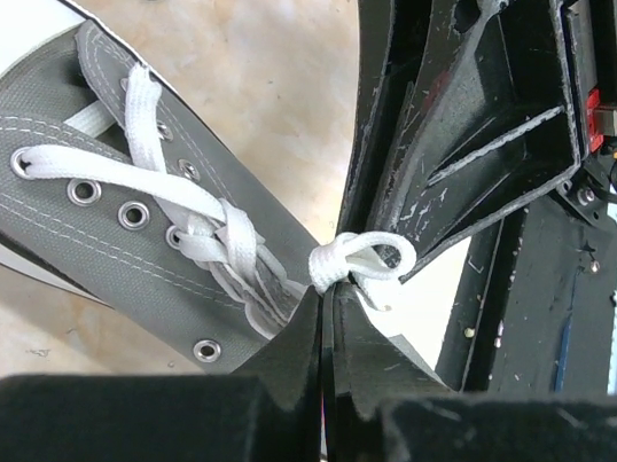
If you stood behind the lens, would the sneaker be on your right compared to the knot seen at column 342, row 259?
No.

Someone faces the lens and wants the sneaker. Starting from the knot, which way should they reach, their left or right?
Right.

Ranked by vertical place in the image, with rank 1 nearest the top edge, which of the knot or the sneaker has the higher-numbered rank?
The knot.

